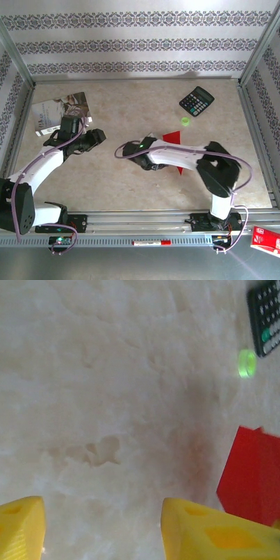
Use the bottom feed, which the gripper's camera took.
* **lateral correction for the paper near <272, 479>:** Right.
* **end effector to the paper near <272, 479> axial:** 17.4 centimeters.
